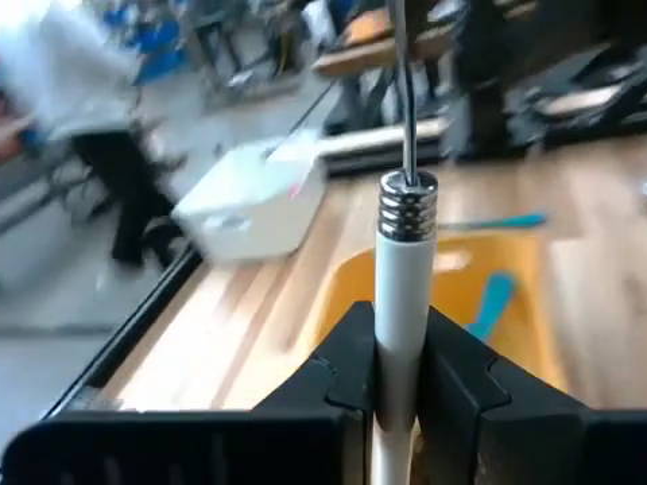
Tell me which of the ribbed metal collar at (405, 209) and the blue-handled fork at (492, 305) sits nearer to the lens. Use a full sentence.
Looking at the ribbed metal collar at (405, 209) and the blue-handled fork at (492, 305), the camera sits closer to the ribbed metal collar.
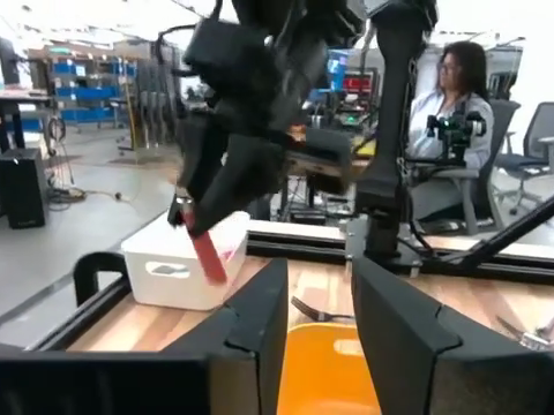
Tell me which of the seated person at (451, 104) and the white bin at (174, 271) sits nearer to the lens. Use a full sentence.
Looking at the seated person at (451, 104) and the white bin at (174, 271), the camera sits closer to the white bin.
